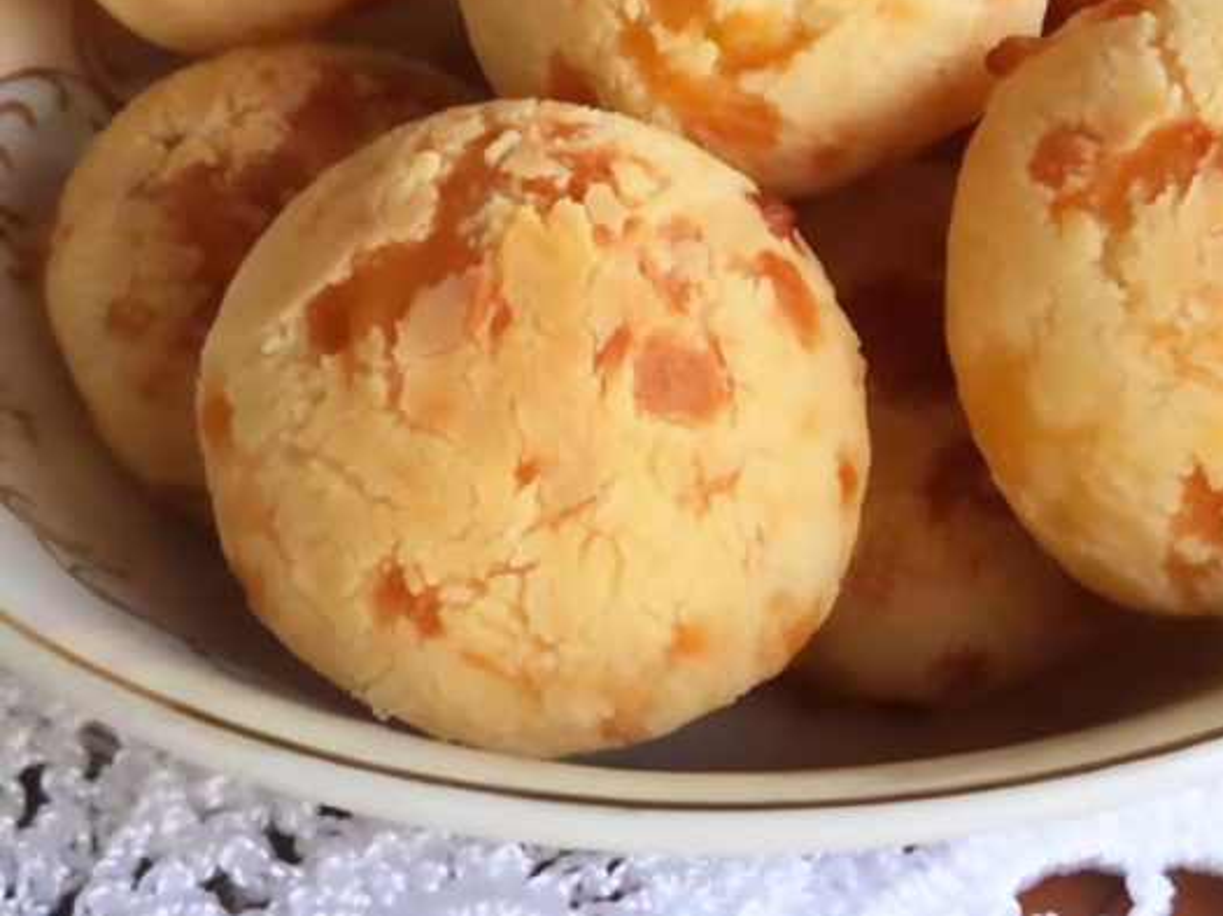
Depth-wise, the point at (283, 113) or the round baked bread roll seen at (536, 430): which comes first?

The round baked bread roll seen at (536, 430) sits closer.

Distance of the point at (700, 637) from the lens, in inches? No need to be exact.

Estimated at 11 inches.

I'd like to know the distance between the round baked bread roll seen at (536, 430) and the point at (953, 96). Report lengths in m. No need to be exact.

Best guess: 0.06 metres.

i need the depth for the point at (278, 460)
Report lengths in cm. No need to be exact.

Approximately 30 centimetres.

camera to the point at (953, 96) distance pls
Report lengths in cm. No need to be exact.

The camera is 32 centimetres from the point at (953, 96).

